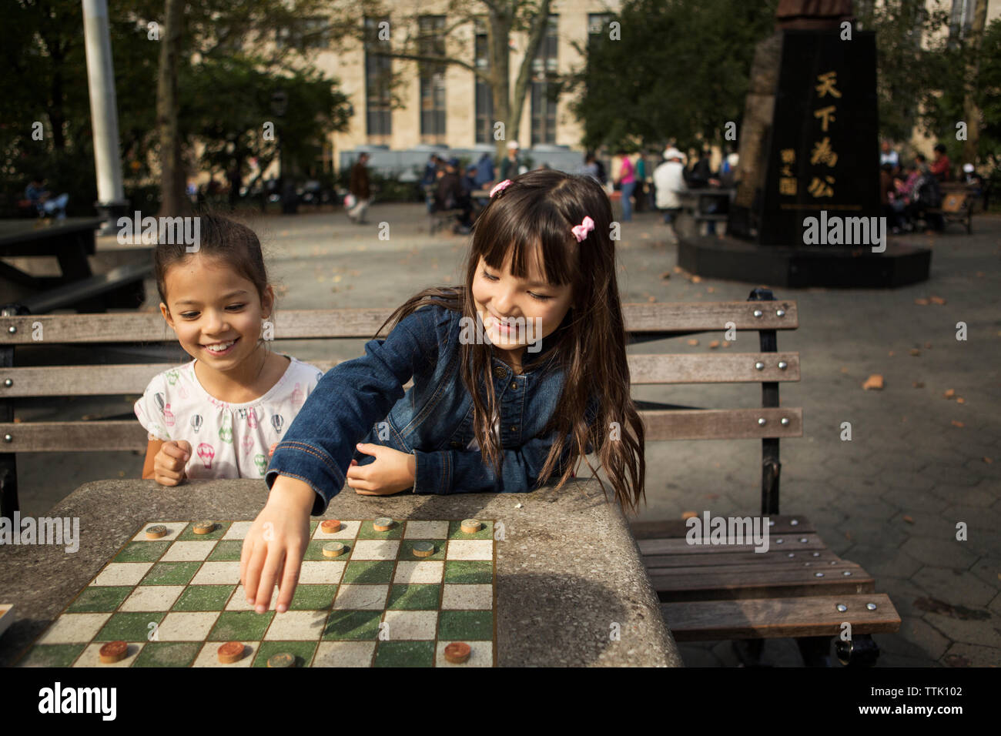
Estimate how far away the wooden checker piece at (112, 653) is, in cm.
124.9
